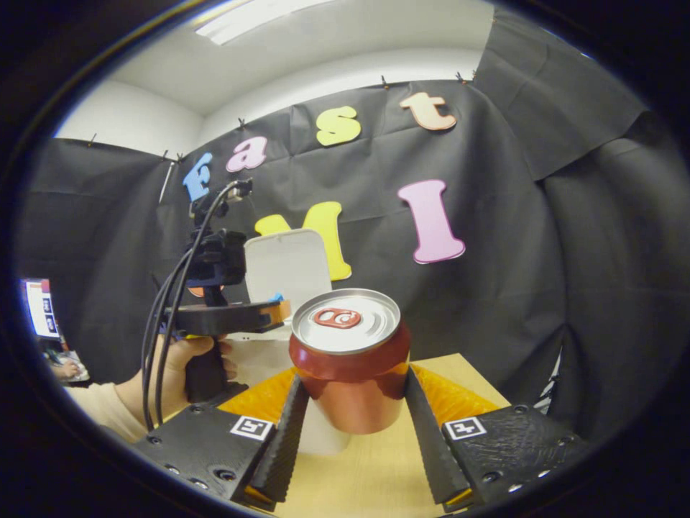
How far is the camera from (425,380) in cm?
10.3

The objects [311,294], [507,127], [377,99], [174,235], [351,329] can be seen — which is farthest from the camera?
[174,235]

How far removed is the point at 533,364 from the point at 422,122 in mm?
1107

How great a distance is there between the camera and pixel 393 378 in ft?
0.31

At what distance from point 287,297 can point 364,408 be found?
39.0 cm

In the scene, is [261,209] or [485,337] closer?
[485,337]

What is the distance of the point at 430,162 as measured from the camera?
69.7cm

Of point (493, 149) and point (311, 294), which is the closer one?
point (311, 294)

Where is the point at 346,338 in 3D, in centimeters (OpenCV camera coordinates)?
(0.0, 3.7, 9.0)

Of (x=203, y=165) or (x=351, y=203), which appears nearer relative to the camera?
(x=351, y=203)

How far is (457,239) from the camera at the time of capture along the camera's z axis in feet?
2.09

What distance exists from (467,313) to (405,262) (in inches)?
11.03

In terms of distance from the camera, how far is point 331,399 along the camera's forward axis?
0.10 meters

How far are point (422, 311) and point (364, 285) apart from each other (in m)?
0.21

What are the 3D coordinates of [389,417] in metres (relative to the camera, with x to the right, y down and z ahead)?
(0.026, 0.112, 0.109)

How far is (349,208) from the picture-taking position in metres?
0.79

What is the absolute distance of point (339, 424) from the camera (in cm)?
10.8

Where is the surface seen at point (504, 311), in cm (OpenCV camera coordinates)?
(51.2, 19.1, 58.8)

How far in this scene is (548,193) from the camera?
512mm

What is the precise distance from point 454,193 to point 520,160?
1.084 ft

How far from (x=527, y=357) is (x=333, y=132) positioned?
1.24 metres

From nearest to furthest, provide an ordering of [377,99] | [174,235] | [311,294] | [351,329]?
[351,329], [311,294], [377,99], [174,235]

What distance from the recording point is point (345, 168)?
2.685 feet
